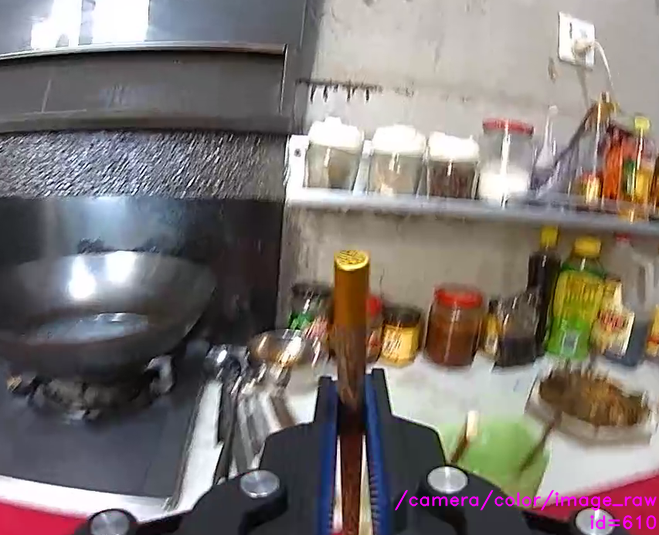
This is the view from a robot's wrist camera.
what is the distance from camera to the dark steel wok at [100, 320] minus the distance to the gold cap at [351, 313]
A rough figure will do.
around 57 centimeters
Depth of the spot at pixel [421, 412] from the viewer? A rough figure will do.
around 65 centimeters
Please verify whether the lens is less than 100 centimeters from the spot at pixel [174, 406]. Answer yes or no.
yes
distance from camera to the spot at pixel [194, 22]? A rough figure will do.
around 63 centimeters
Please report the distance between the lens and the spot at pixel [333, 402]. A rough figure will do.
around 11 centimeters
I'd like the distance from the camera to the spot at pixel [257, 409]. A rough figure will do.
around 63 centimeters
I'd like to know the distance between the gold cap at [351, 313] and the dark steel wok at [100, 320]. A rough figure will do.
around 68 centimeters
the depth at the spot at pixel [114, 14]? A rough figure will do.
around 61 centimeters
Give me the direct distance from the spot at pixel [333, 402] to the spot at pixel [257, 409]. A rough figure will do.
around 55 centimeters
